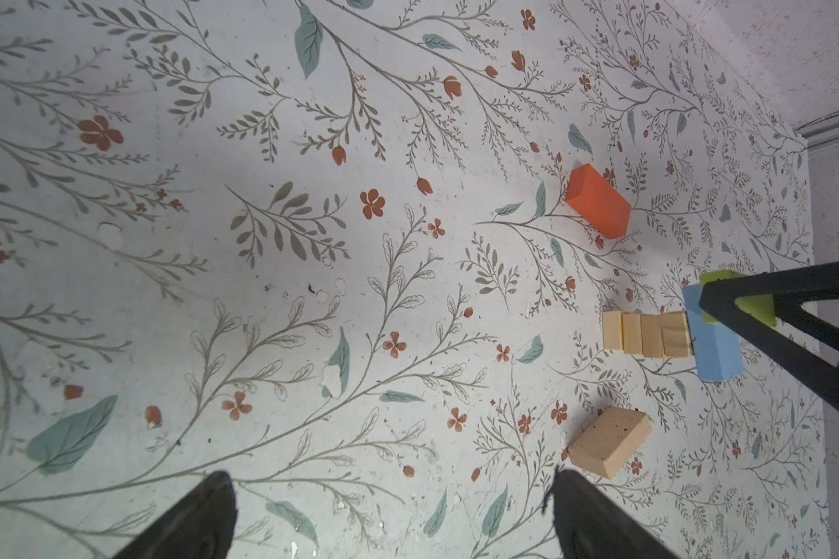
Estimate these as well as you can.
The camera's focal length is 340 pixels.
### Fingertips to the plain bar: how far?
About 21.8 cm

